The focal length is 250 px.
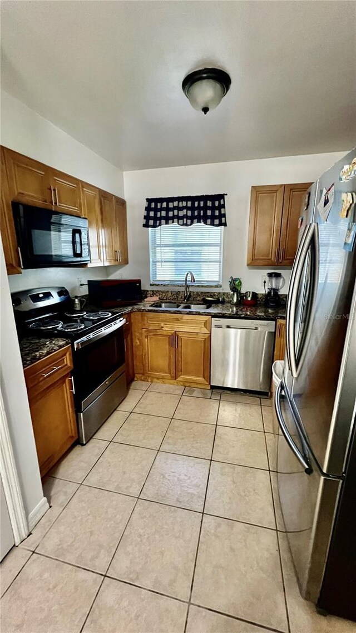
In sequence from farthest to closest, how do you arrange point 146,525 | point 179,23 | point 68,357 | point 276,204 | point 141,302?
1. point 141,302
2. point 276,204
3. point 68,357
4. point 146,525
5. point 179,23

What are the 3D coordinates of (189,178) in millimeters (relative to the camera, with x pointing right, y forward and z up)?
(146, 3043, 1676)

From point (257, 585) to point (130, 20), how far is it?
268 centimetres

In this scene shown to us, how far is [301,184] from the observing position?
2486mm

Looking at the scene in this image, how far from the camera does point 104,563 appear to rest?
125 centimetres

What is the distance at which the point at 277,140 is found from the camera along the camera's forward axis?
91.3 inches

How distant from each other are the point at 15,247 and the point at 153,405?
6.02 feet

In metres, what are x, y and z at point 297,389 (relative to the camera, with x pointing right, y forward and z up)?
(0.58, 1.21, -0.35)

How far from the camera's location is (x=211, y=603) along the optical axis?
1103 millimetres

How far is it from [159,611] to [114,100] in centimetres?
285

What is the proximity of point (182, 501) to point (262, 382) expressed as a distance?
1.45m

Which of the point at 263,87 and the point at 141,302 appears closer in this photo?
the point at 263,87

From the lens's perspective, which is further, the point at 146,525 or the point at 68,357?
the point at 68,357

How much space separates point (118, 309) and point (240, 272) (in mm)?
1535

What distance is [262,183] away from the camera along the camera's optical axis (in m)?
2.87

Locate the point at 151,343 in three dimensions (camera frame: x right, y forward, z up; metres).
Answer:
(-0.31, 2.88, -0.31)

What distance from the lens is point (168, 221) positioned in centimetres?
312

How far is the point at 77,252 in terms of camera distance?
221cm

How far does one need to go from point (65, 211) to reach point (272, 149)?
2.11 metres

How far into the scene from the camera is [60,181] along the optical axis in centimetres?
208

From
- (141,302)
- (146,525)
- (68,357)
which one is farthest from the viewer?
(141,302)

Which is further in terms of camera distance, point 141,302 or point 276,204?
point 141,302

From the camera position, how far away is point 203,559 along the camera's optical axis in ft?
4.15
